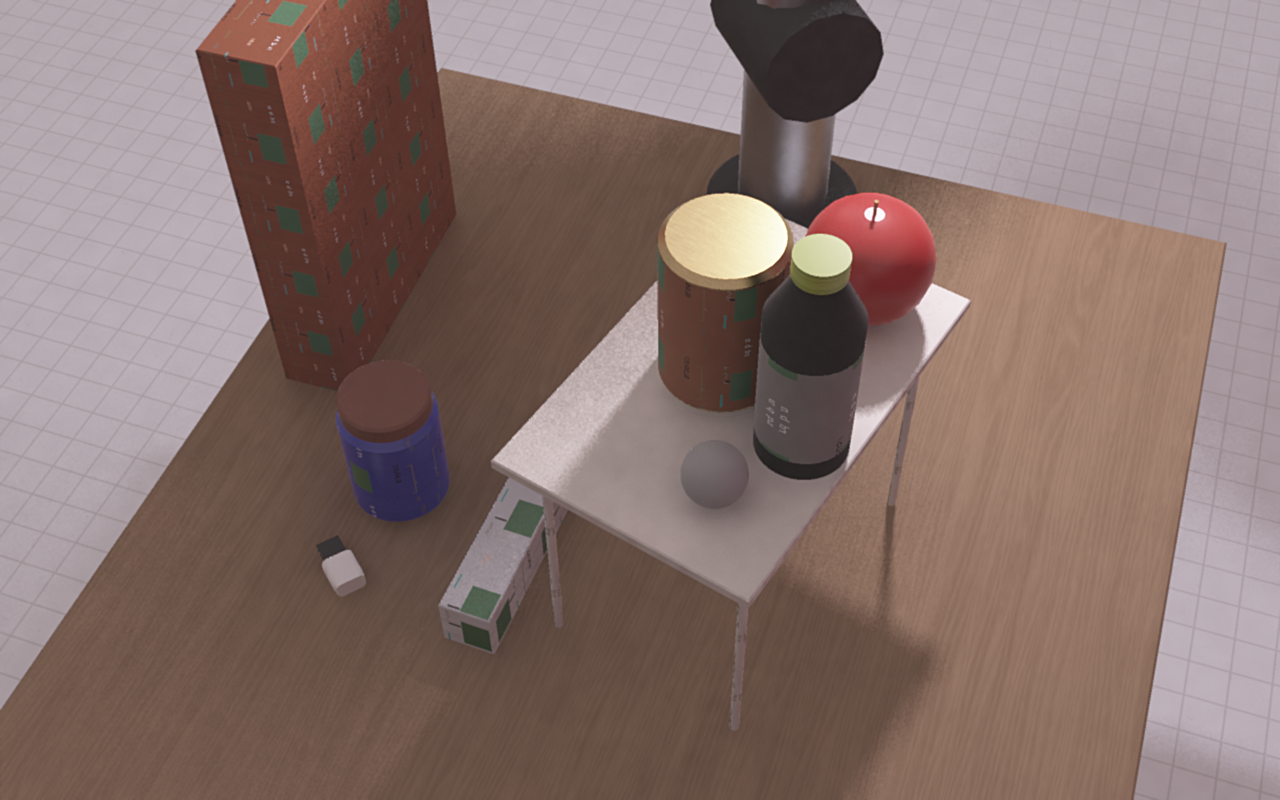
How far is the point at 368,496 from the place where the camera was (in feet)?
3.57

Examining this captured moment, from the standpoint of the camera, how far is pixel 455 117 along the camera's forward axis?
1390 mm

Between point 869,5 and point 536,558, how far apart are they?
192.9cm

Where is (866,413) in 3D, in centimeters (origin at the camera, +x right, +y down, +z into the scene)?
(13.1, 0.8, 91.8)

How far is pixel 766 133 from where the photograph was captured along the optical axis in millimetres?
1188

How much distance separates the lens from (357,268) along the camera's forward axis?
113.9 centimetres

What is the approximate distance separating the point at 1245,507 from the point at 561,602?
4.367 feet

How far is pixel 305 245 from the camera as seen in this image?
106.9 cm

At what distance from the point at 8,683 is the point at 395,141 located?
1.10m

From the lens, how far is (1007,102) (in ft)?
8.51

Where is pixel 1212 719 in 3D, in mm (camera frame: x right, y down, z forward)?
(676, 377, 1869)

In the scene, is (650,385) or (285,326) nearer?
(650,385)

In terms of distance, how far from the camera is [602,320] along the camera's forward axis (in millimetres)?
1232

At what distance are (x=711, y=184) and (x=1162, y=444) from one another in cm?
40.4

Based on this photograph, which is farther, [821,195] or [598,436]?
[821,195]

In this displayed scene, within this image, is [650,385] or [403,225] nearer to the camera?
[650,385]

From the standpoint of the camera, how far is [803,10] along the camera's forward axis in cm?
109.2
